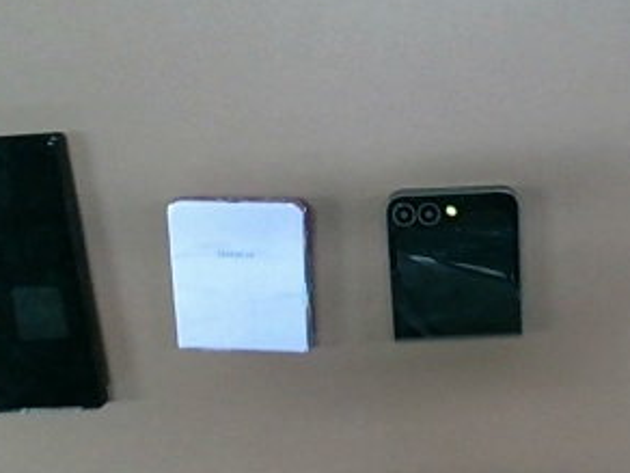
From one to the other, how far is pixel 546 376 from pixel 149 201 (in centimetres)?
24.5

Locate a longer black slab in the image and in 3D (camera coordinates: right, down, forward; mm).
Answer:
[20,273], at (-161, 21, 486)

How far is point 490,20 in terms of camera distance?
1.394 ft

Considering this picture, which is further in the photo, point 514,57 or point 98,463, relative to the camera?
point 98,463

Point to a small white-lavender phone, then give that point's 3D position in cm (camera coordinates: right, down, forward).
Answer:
[240,273], at (-3.9, 2.0, 46.4)

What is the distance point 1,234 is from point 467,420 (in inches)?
11.06

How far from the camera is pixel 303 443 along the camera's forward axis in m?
0.501

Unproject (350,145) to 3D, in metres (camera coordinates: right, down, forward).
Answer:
(0.020, -0.048, 0.452)

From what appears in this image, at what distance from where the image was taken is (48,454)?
524 millimetres

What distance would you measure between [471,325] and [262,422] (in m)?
0.139

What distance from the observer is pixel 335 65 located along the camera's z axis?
0.442 meters

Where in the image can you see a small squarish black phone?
(458, 268)

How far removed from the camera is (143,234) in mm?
482

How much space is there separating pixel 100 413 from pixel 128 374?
0.105 ft

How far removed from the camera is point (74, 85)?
0.465m

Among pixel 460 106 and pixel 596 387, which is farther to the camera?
pixel 596 387

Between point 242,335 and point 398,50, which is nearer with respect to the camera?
point 398,50

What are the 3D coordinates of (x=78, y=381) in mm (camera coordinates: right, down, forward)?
(-134, 84, 500)

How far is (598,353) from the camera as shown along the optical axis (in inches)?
18.18

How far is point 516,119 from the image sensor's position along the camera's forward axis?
0.436 m
